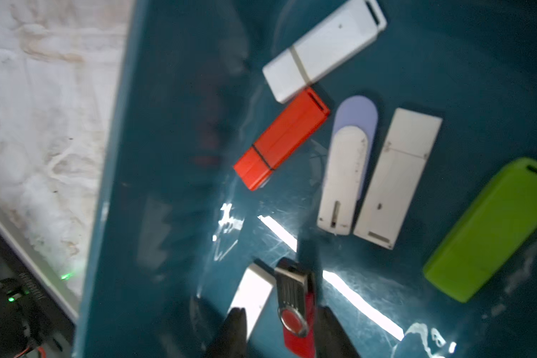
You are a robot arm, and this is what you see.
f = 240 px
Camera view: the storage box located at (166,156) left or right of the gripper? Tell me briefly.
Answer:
From what I can see, left.
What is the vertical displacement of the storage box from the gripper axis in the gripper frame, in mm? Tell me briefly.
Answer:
The storage box is 52 millimeters up.
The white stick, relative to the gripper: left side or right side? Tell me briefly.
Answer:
That's left.
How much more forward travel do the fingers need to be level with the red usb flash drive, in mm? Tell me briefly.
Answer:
19 millimeters in the pointing direction.
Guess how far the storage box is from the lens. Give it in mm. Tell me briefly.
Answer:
Roughly 101 millimeters from the viewpoint.
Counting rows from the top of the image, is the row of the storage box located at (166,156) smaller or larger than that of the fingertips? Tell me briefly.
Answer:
The row number is smaller for the storage box located at (166,156).
